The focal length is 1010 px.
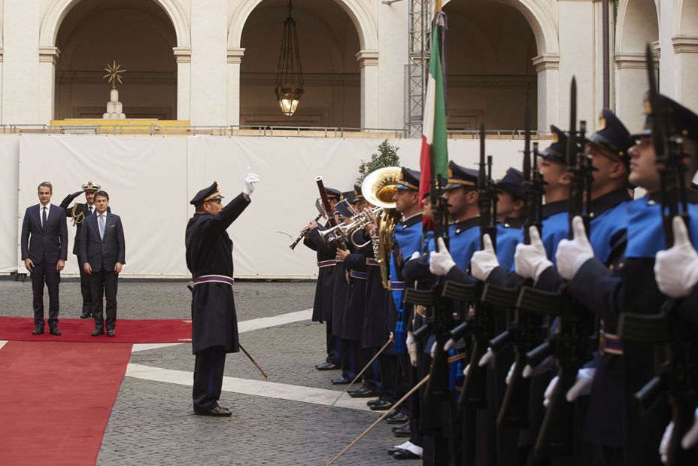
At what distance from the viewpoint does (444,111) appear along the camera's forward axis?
6839mm

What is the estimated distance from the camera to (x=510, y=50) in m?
28.8

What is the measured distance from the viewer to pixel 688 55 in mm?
19113

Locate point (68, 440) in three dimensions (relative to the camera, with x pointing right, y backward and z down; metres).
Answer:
(-1.89, -6.78, 1.40)

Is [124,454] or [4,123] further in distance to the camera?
[4,123]

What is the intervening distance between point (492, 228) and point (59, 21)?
19.1 m

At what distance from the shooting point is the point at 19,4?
21.7 metres

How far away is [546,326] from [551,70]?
19.7 meters

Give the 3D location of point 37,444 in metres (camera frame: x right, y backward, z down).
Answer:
(-2.07, -6.67, 1.40)

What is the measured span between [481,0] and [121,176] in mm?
12135

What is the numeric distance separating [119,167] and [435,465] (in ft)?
47.3

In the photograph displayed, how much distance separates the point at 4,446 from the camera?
21.7ft

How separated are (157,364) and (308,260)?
31.5ft

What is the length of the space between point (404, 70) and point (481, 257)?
59.6 feet

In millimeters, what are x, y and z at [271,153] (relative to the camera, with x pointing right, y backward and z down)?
(-1480, -19301, -1516)

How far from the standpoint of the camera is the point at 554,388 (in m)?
3.79

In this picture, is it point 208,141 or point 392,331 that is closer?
point 392,331

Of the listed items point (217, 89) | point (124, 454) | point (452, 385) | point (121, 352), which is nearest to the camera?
point (452, 385)

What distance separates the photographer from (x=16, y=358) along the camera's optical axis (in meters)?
10.3

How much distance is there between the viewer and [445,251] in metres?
4.98

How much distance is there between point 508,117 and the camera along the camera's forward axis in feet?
94.7

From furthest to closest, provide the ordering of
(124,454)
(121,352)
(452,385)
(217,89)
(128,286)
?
(217,89) → (128,286) → (121,352) → (124,454) → (452,385)
